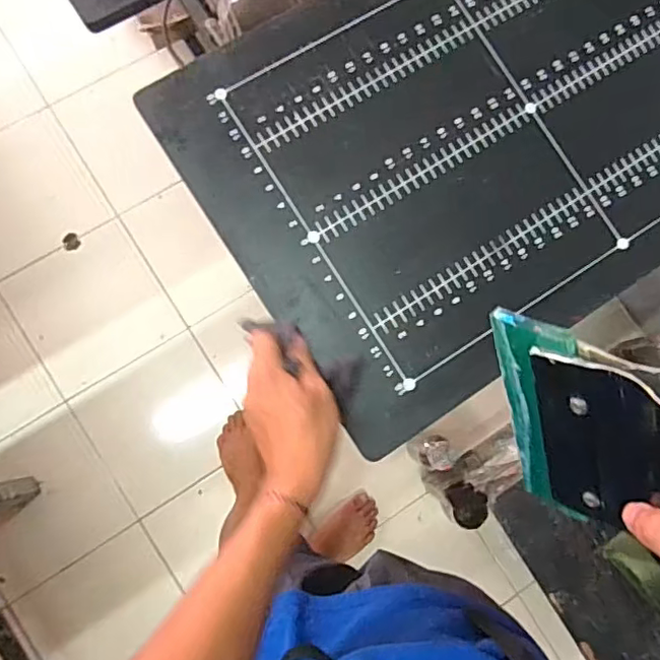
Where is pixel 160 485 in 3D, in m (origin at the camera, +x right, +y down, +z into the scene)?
(-0.397, 0.371, 1.442)

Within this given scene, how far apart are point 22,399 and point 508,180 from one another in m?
1.243

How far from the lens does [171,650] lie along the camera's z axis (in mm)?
365

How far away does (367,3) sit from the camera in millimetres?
589

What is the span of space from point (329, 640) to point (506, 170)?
448 mm

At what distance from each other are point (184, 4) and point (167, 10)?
0.038 meters

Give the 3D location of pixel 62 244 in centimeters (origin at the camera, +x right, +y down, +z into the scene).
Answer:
(-62.3, -20.0, 145.0)

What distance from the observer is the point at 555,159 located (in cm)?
57.3

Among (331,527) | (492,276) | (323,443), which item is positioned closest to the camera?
(323,443)

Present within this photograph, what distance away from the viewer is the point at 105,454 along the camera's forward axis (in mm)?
1400

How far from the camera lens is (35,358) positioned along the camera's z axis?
4.654 feet

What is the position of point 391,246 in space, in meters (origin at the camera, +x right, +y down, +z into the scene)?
(0.059, -0.078, 0.554)

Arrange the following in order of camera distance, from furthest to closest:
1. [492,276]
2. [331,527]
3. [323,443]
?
[331,527], [492,276], [323,443]

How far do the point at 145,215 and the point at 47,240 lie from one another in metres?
0.230

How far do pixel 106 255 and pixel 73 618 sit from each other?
34.29 inches

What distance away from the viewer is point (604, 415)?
0.313 m

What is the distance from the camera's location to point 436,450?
1173 millimetres

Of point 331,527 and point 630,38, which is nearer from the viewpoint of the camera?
point 630,38

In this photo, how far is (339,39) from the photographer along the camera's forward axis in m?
0.580

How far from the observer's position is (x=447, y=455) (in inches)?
46.38

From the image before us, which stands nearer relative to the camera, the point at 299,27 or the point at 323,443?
the point at 323,443

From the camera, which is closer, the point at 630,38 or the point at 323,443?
the point at 323,443

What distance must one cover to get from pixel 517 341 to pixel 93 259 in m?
1.309
